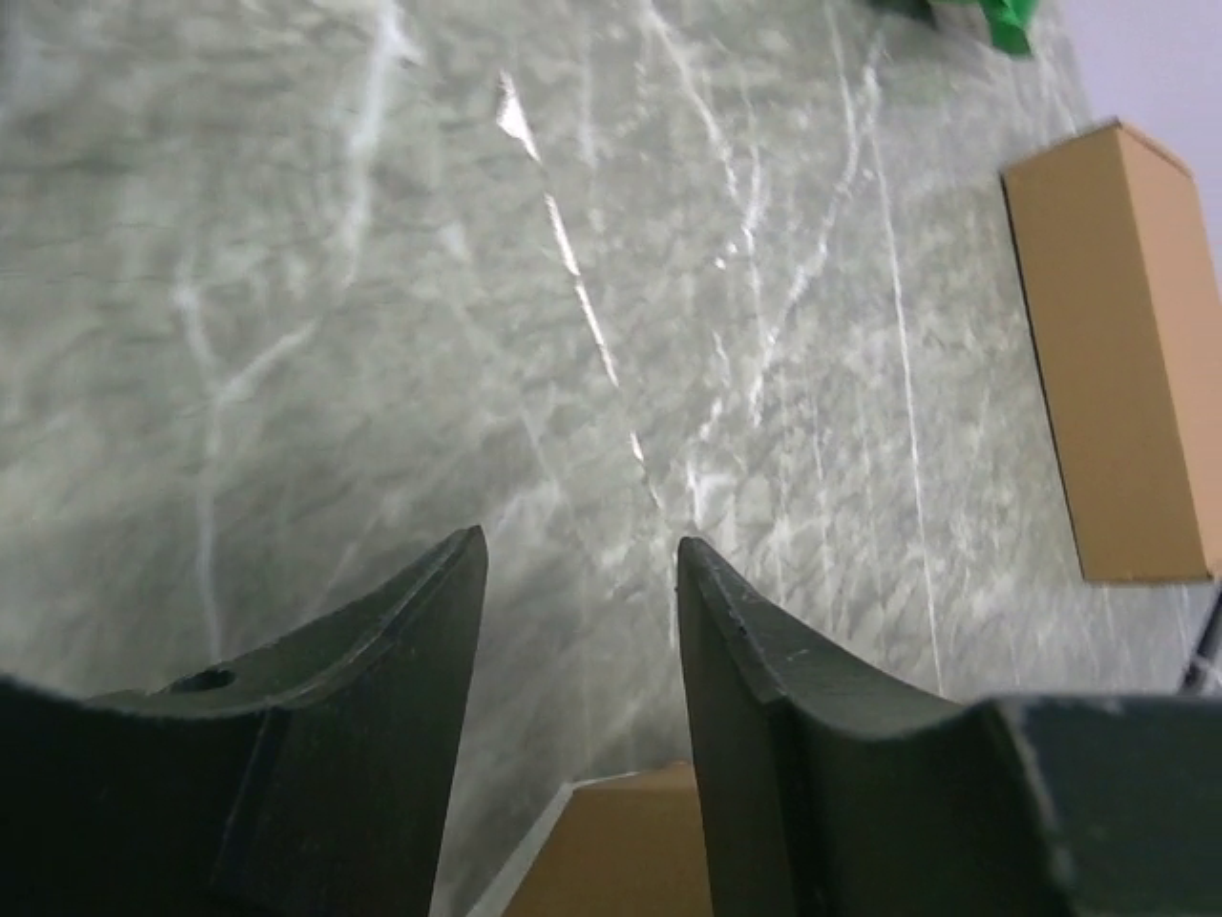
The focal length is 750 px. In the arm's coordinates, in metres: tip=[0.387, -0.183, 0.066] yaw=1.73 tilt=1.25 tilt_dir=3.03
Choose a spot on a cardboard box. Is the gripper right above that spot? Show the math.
Cardboard box: pixel (1104, 209)
Going straight down, the gripper lands at: (456, 575)
Offset right in the picture ≈ 0.356 m
Offset up in the picture ≈ 0.229 m
Picture right, in the arm's axes = (cos(yaw), sin(yaw)) = (cos(1.73), sin(1.73)) = (-0.159, 0.987)
Picture up, in the arm's axes = (-sin(yaw), cos(yaw)) = (-0.987, -0.159)
Move = offset right × picture right + offset up × picture up = 0.356 × (-0.159, 0.987) + 0.229 × (-0.987, -0.159) = (-0.283, 0.315) m
Target = tip + move = (0.387, -0.183) + (-0.283, 0.315) = (0.104, 0.132) m
Length of the move = √((-0.283)² + 0.315²) = 0.423 m
Lined up (within 0.02 m)? 0.423 ≥ 0.02, so no
